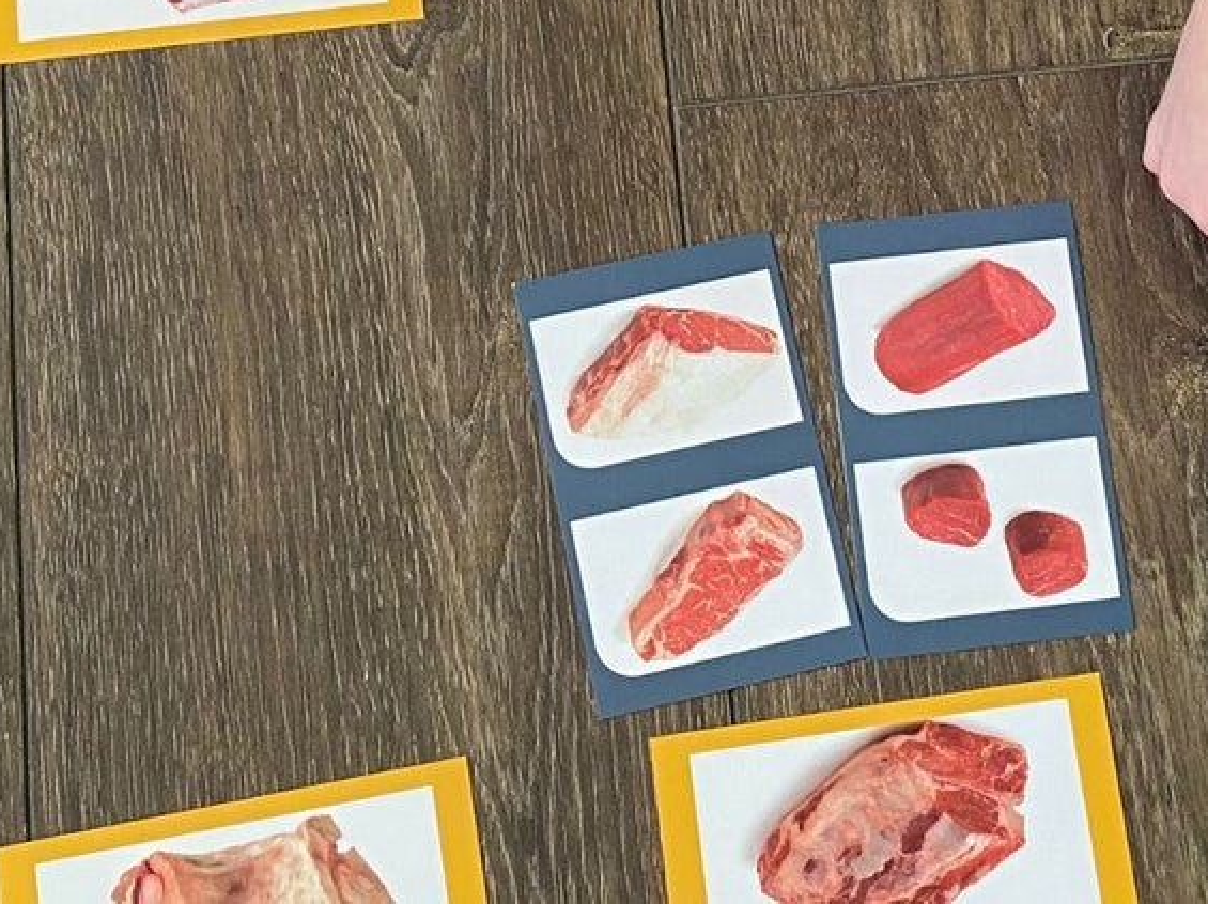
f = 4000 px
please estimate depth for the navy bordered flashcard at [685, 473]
108.7cm
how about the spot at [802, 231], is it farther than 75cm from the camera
yep
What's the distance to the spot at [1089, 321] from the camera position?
111.3cm
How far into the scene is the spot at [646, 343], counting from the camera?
110.2cm
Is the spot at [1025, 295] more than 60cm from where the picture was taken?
yep
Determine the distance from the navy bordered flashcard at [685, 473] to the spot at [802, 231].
7.8cm
